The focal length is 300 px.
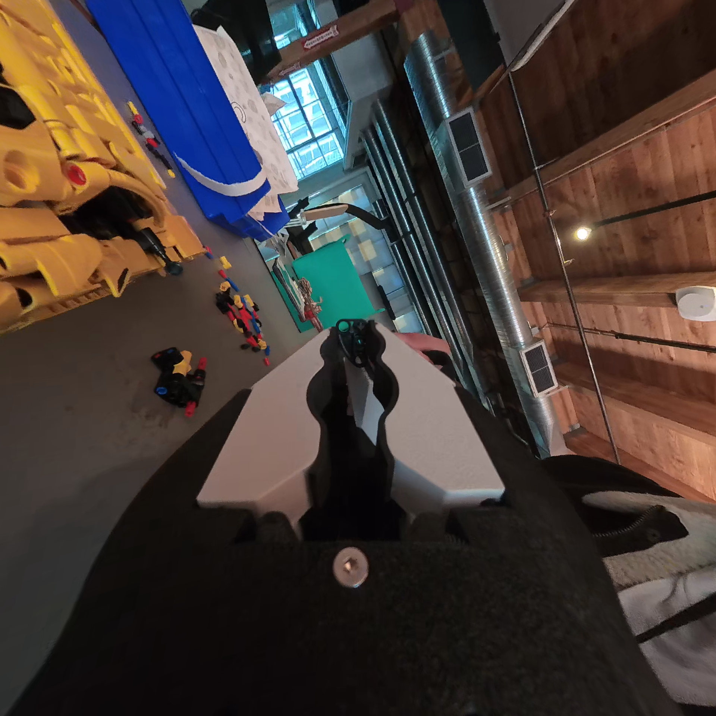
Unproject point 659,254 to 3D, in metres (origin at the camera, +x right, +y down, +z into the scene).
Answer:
(2.554, -0.872, 2.541)

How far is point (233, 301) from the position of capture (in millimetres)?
343

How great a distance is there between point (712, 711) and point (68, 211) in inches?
15.90

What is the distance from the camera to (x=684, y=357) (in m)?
2.74

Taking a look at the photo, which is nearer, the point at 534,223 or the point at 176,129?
the point at 176,129

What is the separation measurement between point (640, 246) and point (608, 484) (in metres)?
3.41

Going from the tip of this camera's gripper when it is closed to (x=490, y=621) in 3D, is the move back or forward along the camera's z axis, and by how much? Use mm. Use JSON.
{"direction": "back", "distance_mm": 109}

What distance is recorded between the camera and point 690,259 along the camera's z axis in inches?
92.33

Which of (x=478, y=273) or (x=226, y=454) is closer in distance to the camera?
(x=226, y=454)

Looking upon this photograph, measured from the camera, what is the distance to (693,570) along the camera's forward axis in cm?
22.8

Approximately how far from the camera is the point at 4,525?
8.7 centimetres

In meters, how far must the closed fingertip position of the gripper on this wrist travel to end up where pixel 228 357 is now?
0.18

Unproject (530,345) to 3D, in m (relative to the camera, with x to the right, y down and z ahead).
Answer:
(2.103, -0.153, 3.671)

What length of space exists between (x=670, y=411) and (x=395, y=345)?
4016 millimetres

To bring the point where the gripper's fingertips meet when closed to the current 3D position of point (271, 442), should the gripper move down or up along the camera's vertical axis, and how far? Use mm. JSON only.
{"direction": "down", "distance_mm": 36}

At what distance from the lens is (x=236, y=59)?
1.596ft

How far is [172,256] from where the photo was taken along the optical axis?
0.17m

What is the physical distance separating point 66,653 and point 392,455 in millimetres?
62

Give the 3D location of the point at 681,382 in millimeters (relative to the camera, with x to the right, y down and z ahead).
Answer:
(3094, 237, 2870)

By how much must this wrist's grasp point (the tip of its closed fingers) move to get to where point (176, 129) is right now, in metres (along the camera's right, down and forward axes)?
(-0.235, -0.281, 0.237)

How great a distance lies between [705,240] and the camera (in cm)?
220.9

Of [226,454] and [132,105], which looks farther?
[132,105]

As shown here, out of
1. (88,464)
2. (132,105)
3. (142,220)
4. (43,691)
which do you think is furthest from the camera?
(132,105)

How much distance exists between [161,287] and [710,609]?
44.8 centimetres

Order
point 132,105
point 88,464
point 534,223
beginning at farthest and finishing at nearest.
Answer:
point 534,223 > point 132,105 > point 88,464

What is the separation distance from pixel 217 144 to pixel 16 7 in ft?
1.18

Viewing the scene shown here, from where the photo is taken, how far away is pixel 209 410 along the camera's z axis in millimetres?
213
